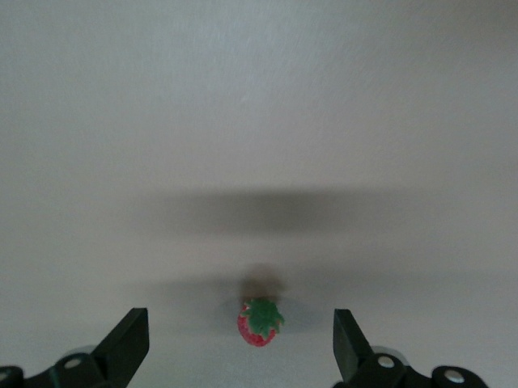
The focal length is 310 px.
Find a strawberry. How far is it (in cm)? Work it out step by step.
Pixel: (260, 319)
Edge pixels: (248, 343), (269, 301)
Size in the image = √((269 − 248)² + (343 − 301)²) = 47 px
Real size ≈ 3.1 cm
Distance from the camera = focal length × real size / size in the image = 310 × 3.1 / 47 = 20.4 cm
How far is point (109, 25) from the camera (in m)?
0.186
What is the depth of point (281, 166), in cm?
20.6
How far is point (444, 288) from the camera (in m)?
0.227
